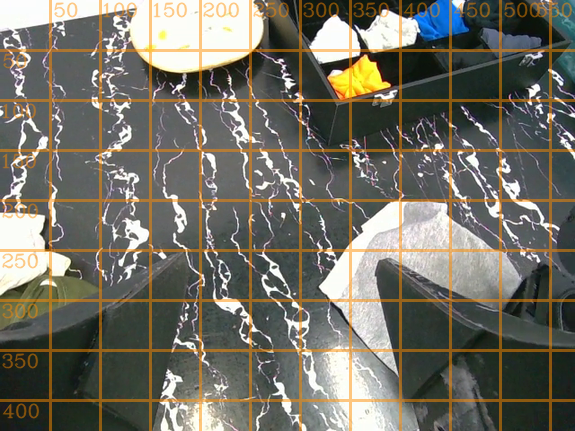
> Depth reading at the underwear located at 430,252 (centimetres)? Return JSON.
{"result_cm": 40.9}
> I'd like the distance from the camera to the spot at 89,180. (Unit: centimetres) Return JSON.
{"result_cm": 43.5}
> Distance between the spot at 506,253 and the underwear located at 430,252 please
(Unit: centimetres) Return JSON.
{"result_cm": 9.3}
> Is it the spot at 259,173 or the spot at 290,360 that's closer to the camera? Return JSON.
{"result": "spot at 290,360"}
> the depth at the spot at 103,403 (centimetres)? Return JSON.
{"result_cm": 8.0}
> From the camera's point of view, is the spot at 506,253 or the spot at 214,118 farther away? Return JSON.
{"result": "spot at 214,118"}
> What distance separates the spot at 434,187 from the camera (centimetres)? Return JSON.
{"result_cm": 44.8}
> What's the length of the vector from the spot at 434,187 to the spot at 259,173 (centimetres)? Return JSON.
{"result_cm": 22.5}
